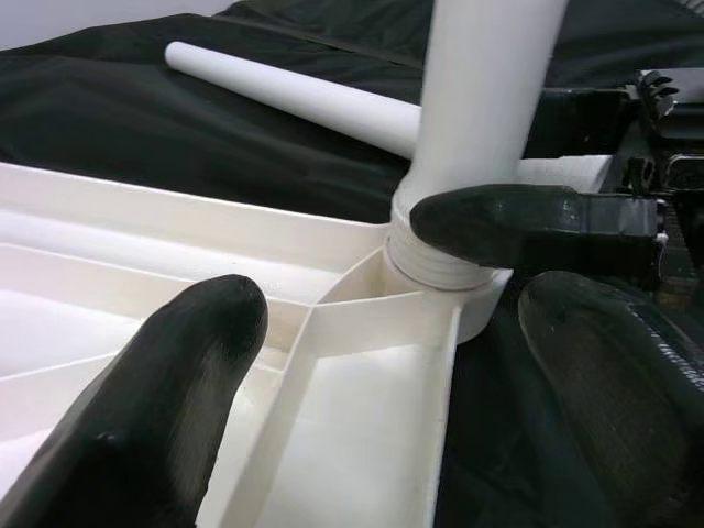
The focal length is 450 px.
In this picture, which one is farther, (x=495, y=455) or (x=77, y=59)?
(x=77, y=59)

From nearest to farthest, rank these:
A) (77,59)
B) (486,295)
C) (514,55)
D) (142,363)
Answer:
1. (142,363)
2. (514,55)
3. (486,295)
4. (77,59)

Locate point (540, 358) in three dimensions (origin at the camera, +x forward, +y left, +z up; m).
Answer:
(0.095, -0.039, -0.020)

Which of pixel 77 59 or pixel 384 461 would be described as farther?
pixel 77 59

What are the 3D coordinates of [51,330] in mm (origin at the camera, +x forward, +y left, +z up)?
(209, 144, -32)

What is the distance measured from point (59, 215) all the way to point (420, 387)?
0.230 m

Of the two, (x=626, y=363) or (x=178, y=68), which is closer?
(x=626, y=363)

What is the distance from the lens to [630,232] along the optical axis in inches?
4.66

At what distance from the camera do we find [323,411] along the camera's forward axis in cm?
17.6

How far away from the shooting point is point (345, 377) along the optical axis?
0.608 feet

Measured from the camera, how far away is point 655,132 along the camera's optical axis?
0.138 meters

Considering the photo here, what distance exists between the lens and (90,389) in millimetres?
63

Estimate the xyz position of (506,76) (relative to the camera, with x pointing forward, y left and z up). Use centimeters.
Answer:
(12.9, -4.3, 5.4)

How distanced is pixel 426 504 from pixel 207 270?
0.138 metres

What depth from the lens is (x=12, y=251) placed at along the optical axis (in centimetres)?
21.5

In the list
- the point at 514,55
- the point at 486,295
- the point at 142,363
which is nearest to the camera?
the point at 142,363

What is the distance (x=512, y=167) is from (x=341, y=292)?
86mm

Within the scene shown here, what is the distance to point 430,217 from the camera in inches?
5.92

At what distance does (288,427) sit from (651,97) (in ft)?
0.569

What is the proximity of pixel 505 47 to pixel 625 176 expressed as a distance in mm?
68

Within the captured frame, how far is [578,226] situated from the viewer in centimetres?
12.2

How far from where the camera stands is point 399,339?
19.3 cm

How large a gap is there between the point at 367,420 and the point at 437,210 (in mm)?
86
